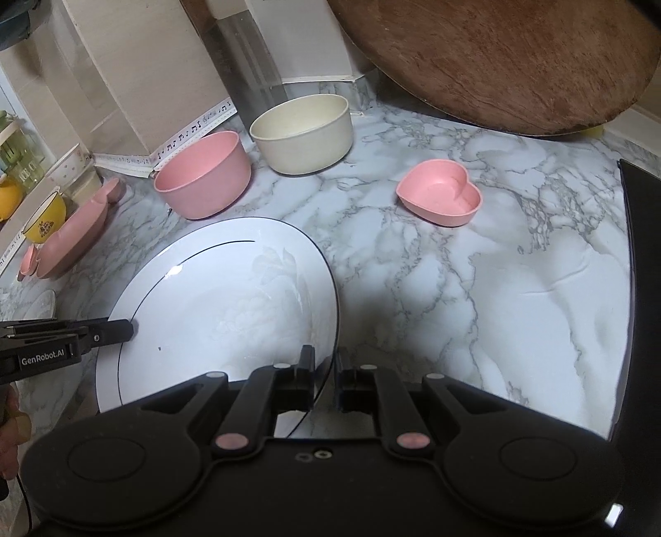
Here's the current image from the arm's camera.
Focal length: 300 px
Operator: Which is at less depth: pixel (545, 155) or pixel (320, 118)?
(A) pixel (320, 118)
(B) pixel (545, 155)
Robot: (B) pixel (545, 155)
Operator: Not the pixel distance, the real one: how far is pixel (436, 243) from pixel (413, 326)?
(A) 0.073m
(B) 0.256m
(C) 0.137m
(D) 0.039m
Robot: (A) 0.073m
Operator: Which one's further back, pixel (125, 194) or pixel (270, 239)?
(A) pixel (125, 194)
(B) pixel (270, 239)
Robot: (A) pixel (125, 194)
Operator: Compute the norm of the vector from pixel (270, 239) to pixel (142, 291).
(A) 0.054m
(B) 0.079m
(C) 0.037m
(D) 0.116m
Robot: (D) 0.116m
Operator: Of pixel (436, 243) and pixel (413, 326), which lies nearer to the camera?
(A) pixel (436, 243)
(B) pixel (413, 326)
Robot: (B) pixel (413, 326)
